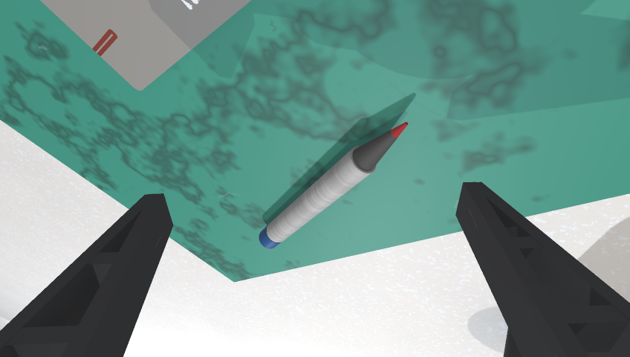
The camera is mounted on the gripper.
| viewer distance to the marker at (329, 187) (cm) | 16.8 |
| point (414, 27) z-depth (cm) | 11.8 |
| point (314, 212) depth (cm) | 18.4 |
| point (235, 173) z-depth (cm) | 20.3 |
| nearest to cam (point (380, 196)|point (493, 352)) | point (380, 196) |
